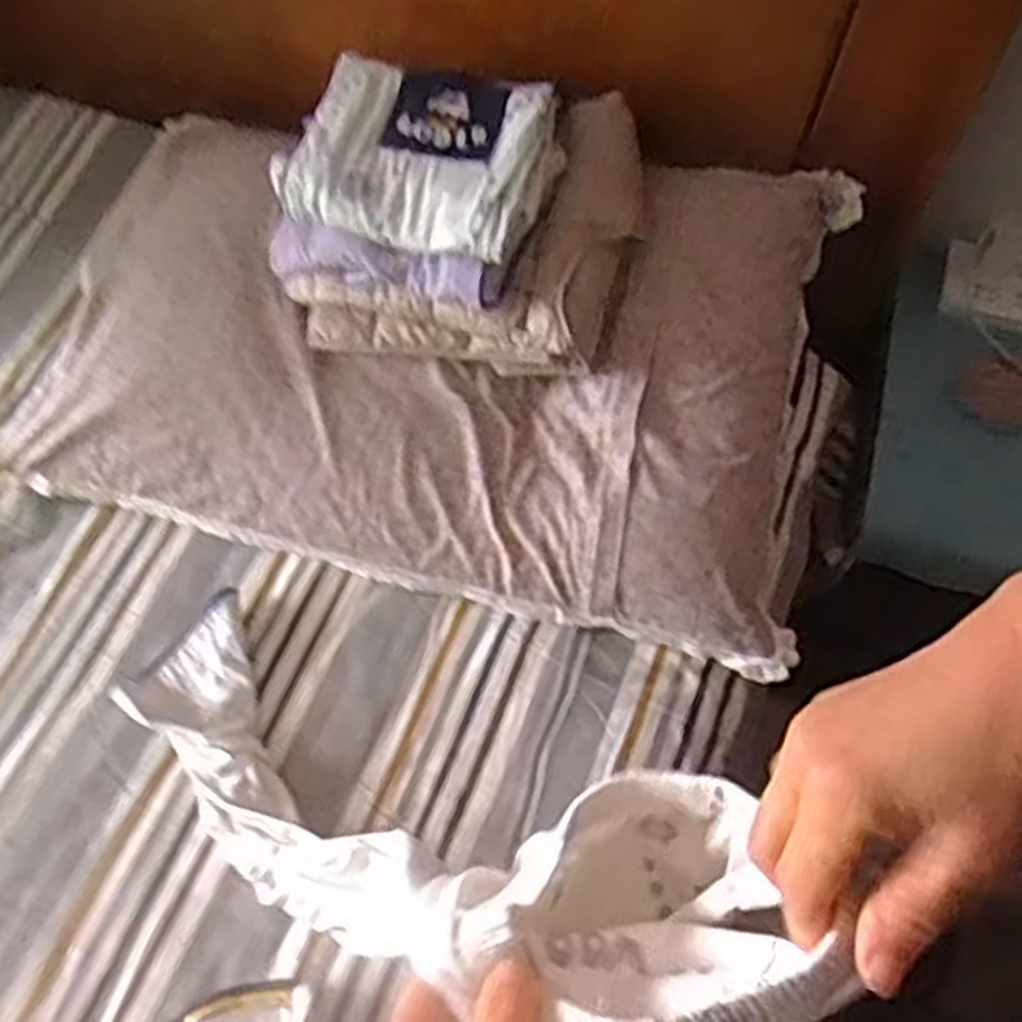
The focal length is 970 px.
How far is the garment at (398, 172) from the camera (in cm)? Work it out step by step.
Endpoints: (271, 161), (541, 202)
Actual size: about 22.9 cm
Apparent size = sqrt((541 - 271)^2 + (202 - 161)^2) = 273 px
Distance = focal length * actual size / apparent size = 970 * 22.9 / 273 = 81.4 cm
